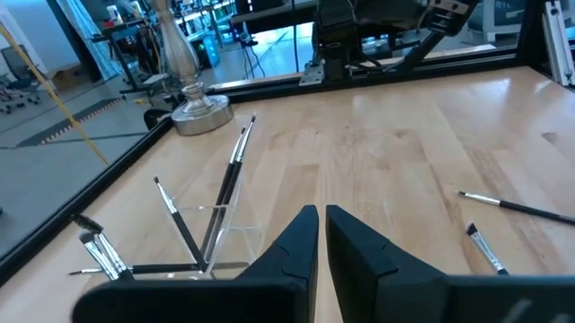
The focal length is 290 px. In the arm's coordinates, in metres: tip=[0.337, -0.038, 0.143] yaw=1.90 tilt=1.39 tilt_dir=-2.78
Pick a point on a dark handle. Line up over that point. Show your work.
Dark handle: pixel (509, 205)
Spot straight below the gripper: below the image
Error right in the image ~ 0.194 m
Error up in the image ~ 0.149 m
Image right, in the arm's axes = (cos(yaw), sin(yaw)) = (cos(1.90), sin(1.90)) = (-0.323, 0.946)
Image up, in the arm's axes = (-sin(yaw), cos(yaw)) = (-0.946, -0.323)
Move = error right * image right + error up * image up = 0.194 * (-0.323, 0.946) + 0.149 * (-0.946, -0.323) = (-0.204, 0.135) m
New position = tip + move = (0.337, -0.038) + (-0.204, 0.135) = (0.133, 0.097) m
Distance to move = sqrt((-0.204)**2 + 0.135**2) = 0.245 m
Lined up before the move (within 0.02 m)? 0.245 >= 0.02, so no
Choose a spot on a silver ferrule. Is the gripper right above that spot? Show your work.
Silver ferrule: pixel (478, 239)
Spot straight below the gripper: below the image
Error right in the image ~ 0.145 m
Error up in the image ~ 0.116 m
Image right, in the arm's axes = (cos(yaw), sin(yaw)) = (cos(1.90), sin(1.90)) = (-0.323, 0.946)
Image up, in the arm's axes = (-sin(yaw), cos(yaw)) = (-0.946, -0.323)
Move = error right * image right + error up * image up = 0.145 * (-0.323, 0.946) + 0.116 * (-0.946, -0.323) = (-0.157, 0.100) m
New position = tip + move = (0.337, -0.038) + (-0.157, 0.100) = (0.180, 0.062) m
Distance to move = sqrt((-0.157)**2 + 0.100**2) = 0.186 m
Lined up (within 0.02 m)? 0.186 >= 0.02, so no
